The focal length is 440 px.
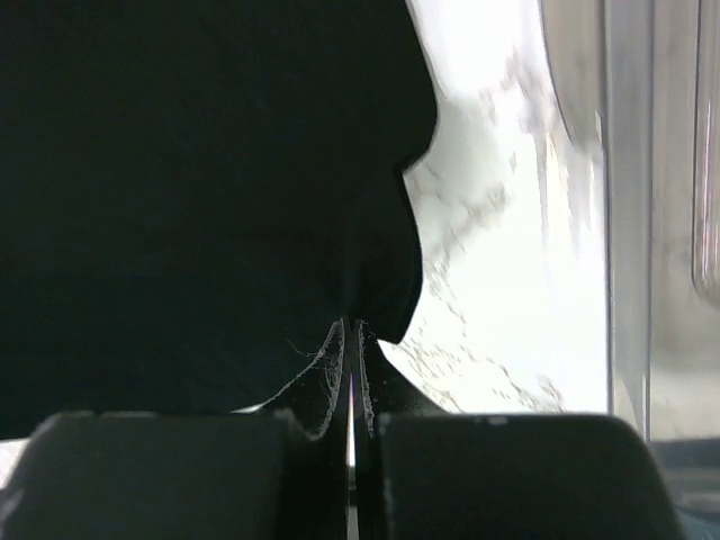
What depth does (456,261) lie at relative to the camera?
0.24 m

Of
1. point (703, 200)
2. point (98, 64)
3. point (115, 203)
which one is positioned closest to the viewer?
point (703, 200)

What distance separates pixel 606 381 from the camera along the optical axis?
246mm

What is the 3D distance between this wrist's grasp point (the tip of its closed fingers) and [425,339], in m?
0.13

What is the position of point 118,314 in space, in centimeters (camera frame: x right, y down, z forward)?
(-15.4, 2.8, 28.1)

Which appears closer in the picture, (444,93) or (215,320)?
(444,93)

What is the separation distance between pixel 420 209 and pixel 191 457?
21.9cm

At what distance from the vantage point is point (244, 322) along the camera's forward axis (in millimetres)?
272

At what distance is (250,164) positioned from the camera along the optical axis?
0.24 metres

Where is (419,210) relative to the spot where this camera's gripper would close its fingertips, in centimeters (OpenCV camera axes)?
(3.5, -5.4, 9.2)

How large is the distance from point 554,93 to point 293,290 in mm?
171

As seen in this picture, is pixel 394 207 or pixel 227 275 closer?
pixel 394 207

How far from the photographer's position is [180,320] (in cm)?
27.7

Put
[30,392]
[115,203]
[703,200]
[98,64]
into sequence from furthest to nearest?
[30,392] > [115,203] > [98,64] > [703,200]

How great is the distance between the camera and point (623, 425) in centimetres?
3.3

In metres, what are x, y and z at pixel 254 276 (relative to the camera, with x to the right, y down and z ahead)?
(-0.061, 0.003, 0.262)

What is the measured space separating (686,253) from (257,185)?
0.733 feet

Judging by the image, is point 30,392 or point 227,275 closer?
point 227,275

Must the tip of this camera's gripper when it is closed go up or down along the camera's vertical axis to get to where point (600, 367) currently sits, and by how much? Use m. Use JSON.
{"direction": "down", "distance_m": 0.033}

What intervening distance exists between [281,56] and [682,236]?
0.713ft

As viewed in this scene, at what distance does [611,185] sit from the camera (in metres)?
0.21

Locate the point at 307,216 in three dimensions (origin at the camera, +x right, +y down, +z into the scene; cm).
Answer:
(-2.8, -3.1, 24.6)

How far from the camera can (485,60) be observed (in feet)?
0.68

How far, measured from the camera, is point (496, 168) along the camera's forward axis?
0.732 feet

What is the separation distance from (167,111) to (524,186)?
19.6cm

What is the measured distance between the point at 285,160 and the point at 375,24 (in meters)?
0.08

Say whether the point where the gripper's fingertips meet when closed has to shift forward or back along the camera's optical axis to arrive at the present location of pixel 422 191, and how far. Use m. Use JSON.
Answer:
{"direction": "forward", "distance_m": 0.088}
